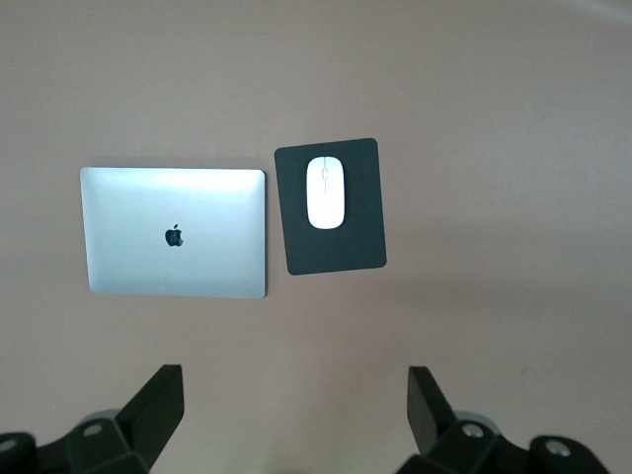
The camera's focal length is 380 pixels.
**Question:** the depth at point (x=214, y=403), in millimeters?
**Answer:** About 678 millimeters.

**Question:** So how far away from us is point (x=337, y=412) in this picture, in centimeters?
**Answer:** Its depth is about 67.2 centimeters.

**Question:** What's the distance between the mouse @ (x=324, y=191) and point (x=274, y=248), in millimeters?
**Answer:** Around 127 millimeters.

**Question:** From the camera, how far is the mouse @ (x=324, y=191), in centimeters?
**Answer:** I'd say 59.6 centimeters.

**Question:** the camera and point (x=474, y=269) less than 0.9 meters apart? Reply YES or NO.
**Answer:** YES.

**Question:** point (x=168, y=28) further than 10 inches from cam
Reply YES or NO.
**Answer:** YES.

